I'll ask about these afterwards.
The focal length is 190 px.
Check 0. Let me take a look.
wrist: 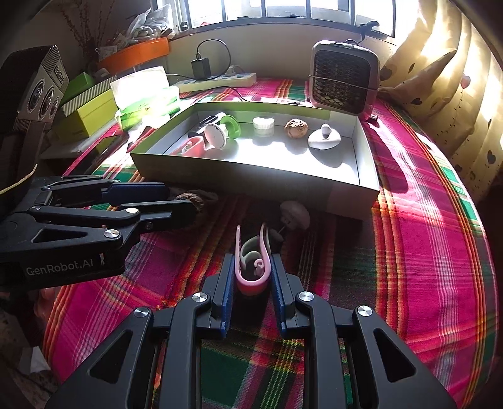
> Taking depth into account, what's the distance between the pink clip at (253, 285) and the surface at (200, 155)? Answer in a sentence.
The pink clip at (253, 285) and the surface at (200, 155) are 17cm apart.
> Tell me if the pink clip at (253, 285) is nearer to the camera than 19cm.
yes
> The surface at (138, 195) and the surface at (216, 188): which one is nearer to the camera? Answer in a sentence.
Between the surface at (138, 195) and the surface at (216, 188), the one closer to the camera is the surface at (138, 195).
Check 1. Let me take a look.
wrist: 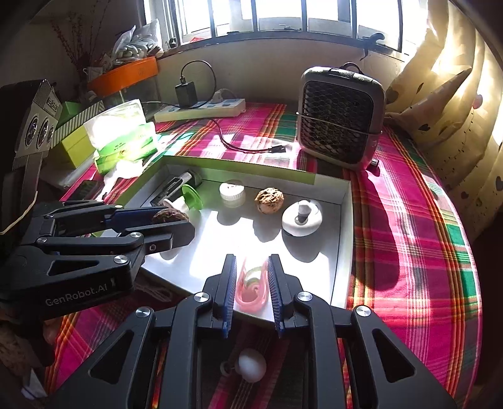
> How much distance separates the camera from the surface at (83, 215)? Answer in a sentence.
The camera sees the surface at (83, 215) at a depth of 11cm.
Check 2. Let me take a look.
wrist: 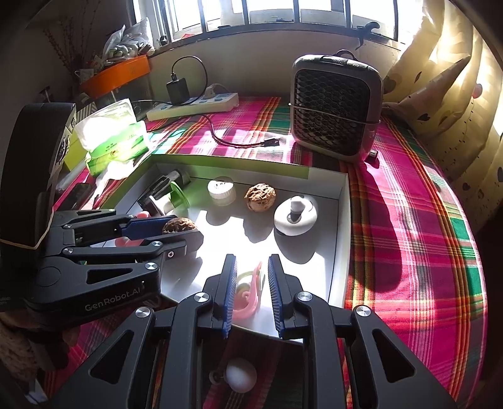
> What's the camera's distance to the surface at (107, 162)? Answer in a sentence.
In this image, the depth of the surface at (107, 162) is roughly 27cm.
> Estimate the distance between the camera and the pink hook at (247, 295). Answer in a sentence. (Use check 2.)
The distance from the camera to the pink hook at (247, 295) is 12cm.
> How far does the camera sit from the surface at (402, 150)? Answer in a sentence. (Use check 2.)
Measured from the camera, the surface at (402, 150) is 25cm away.
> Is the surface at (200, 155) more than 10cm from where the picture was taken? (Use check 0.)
yes
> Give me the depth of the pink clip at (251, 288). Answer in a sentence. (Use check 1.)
Seen from the camera, the pink clip at (251, 288) lies at a depth of 13cm.
